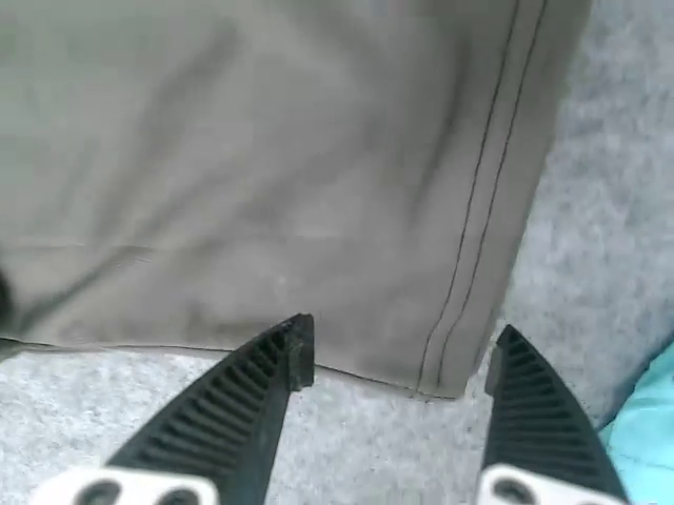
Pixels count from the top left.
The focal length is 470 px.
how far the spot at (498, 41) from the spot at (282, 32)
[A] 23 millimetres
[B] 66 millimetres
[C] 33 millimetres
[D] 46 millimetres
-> B
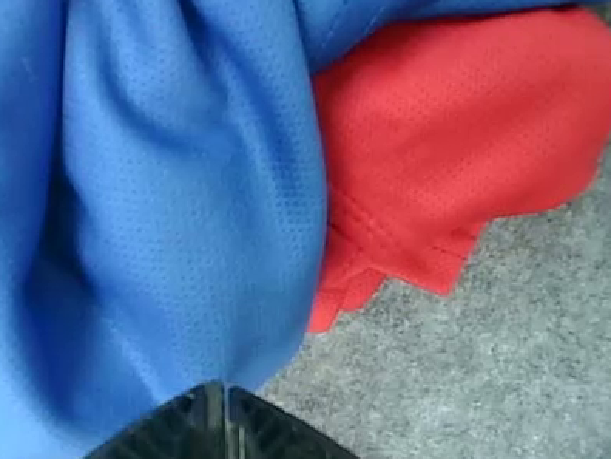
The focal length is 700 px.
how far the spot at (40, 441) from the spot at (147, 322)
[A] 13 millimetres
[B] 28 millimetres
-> B
